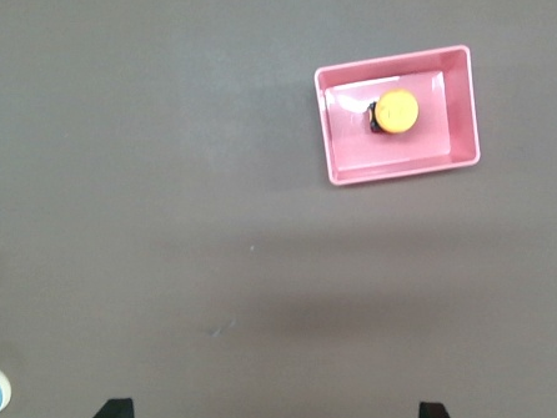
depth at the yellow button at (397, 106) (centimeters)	43.5
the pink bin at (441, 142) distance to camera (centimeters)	51.9
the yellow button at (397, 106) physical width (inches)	1.5
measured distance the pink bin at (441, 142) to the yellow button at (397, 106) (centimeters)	10.5
